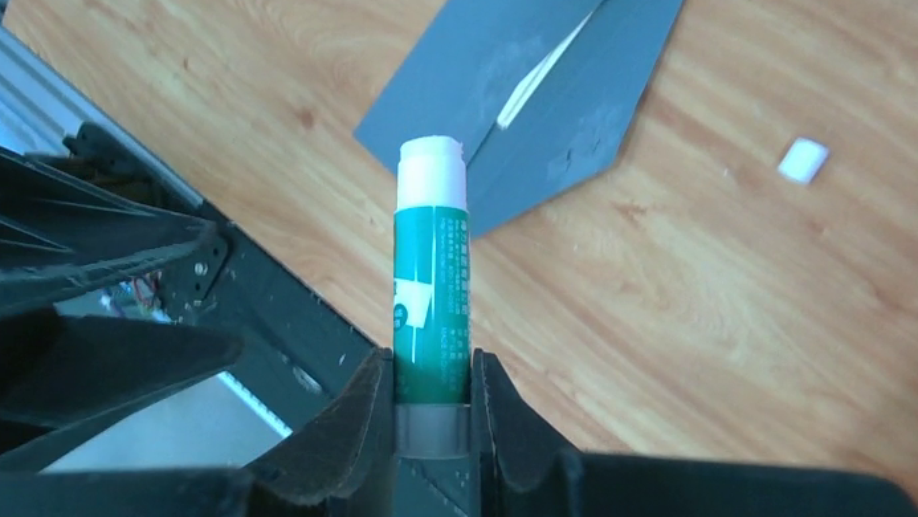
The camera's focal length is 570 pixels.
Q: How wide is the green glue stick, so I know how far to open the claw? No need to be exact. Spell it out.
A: Eighteen millimetres.
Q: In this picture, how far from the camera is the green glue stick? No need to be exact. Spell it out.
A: One hundred thirty-eight millimetres.
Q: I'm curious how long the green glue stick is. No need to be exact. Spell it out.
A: Seventy-seven millimetres.
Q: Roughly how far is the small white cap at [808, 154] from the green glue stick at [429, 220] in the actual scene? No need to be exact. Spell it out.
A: Three hundred six millimetres.
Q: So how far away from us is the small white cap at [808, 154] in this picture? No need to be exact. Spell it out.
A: Three hundred thirty-five millimetres.
